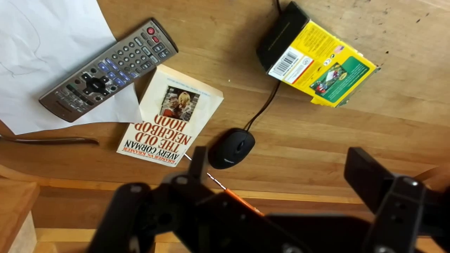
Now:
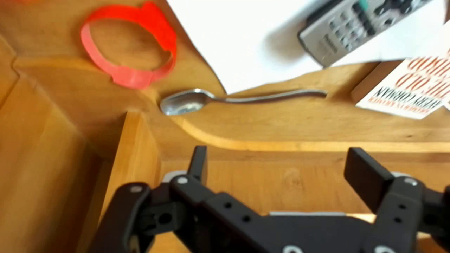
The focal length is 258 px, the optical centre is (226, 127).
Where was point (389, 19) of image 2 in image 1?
[98, 97]
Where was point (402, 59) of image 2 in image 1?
[128, 123]
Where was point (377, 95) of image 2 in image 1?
[128, 145]
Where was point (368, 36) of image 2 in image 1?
[89, 105]
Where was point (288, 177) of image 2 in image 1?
[88, 213]
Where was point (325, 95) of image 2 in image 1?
[98, 144]
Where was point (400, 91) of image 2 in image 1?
[143, 145]
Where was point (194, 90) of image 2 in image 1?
out of view
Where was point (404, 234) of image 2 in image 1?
on the gripper
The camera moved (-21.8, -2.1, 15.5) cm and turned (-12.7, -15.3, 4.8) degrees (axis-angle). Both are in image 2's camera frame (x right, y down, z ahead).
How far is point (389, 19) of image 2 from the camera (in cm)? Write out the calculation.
Same point in image 1: (98, 97)
Lens distortion: small
Without the rotation = (98, 97) rotated by (12.7, 15.3, -4.8) degrees = (168, 50)
Shift in x = 168 - 389 = -221 px
Pixels from centre = 168 - 226 = -58 px
Depth = (focal length × move right - pixels from centre × move ahead) / shift = (258 × (-21.8) - (-58) × 15.5) / (-221) = (-5624.4 - (-899)) / (-221) = -4725.4 / (-221) = 21.4 cm
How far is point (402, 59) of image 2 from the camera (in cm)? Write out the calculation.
Same point in image 1: (128, 123)
Lens distortion: small
Without the rotation = (128, 123) rotated by (12.7, 15.3, -4.8) degrees = (198, 72)
Shift in x = 198 - 402 = -204 px
Pixels from centre = 198 - 226 = -28 px
Depth = (focal length × move right - pixels from centre × move ahead) / shift = (258 × (-21.8) - (-28) × 15.5) / (-204) = (-5624.4 - (-434)) / (-204) = -5190.4 / (-204) = 25.4 cm
